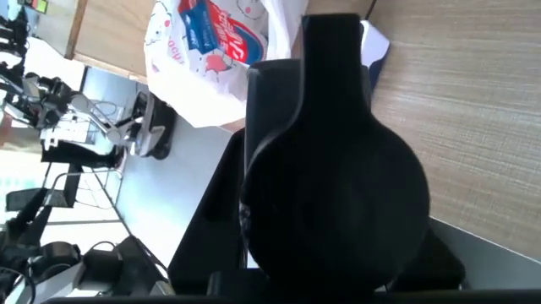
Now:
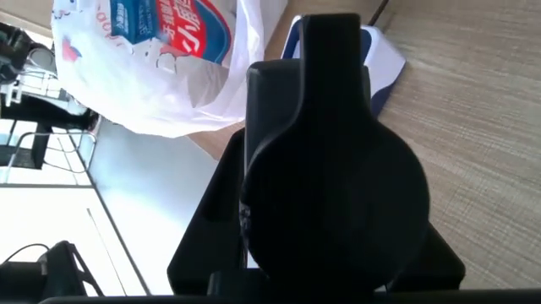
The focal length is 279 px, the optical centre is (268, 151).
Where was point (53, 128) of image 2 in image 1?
[83, 168]
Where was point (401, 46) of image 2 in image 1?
[387, 35]
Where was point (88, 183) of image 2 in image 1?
[115, 218]
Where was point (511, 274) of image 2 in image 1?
[475, 160]
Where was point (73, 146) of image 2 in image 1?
[100, 185]
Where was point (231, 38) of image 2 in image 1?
[263, 49]
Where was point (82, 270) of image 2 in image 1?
[150, 256]
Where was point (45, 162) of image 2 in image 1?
[76, 201]
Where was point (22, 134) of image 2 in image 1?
[57, 176]
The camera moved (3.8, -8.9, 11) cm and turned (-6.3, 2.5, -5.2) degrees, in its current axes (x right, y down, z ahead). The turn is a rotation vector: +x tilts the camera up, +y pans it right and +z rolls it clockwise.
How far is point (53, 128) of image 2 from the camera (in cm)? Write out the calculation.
Same point in image 1: (83, 168)
Lens distortion: small
Without the rotation = (83, 168) rotated by (6.3, -2.5, 5.2) degrees = (65, 119)
Disparity in x = 65 - 53 = 12 px
Pixels from centre = 65 - 268 = -203 px
Depth = (focal length × move right - pixels from centre × move ahead) / disparity = (279 × 3.8 - (-203) × 11) / 12 = (1060.2 - (-2233)) / 12 = 3293.2 / 12 = 274.4 cm
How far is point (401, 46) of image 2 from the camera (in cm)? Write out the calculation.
Same point in image 1: (387, 35)
Lens distortion: small
Without the rotation = (387, 35) rotated by (6.3, -2.5, 5.2) degrees = (390, 11)
Disparity in y = 11 - 46 = -35 px
Pixels from centre = 11 - 151 = -140 px
Depth = (focal length × move down - pixels from centre × move ahead) / disparity = (279 × (-8.9) - (-140) × 11) / (-35) = (-2483.1 - (-1540)) / (-35) = -943.1 / (-35) = 26.9 cm
